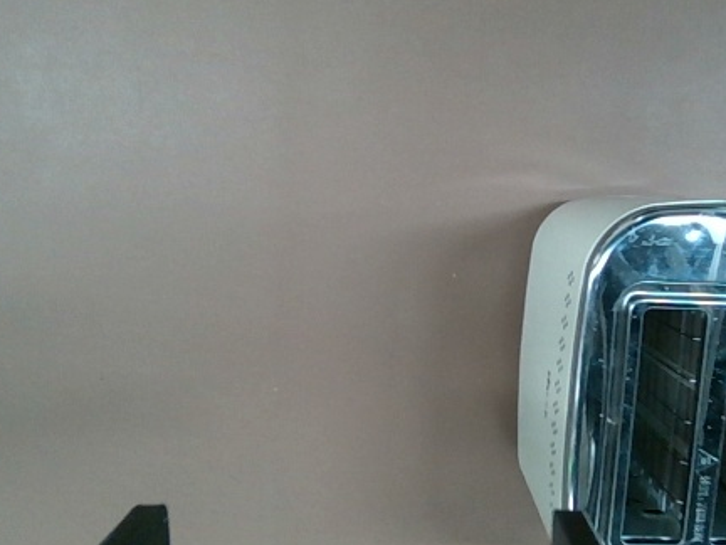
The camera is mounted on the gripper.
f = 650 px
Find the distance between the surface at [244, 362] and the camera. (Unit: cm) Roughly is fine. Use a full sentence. In this image, the depth of the surface at [244, 362] is roughly 54 cm.
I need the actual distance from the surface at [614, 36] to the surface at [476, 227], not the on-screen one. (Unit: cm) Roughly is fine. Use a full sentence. From the surface at [614, 36] to the surface at [476, 227] it is 18 cm.
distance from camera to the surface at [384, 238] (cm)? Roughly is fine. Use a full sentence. The distance from the camera to the surface at [384, 238] is 52 cm.
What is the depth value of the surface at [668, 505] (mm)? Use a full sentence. The surface at [668, 505] has a depth from the camera of 372 mm.
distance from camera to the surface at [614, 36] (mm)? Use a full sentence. The estimated depth of the surface at [614, 36] from the camera is 492 mm.
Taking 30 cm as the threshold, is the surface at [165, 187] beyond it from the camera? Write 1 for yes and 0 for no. 1
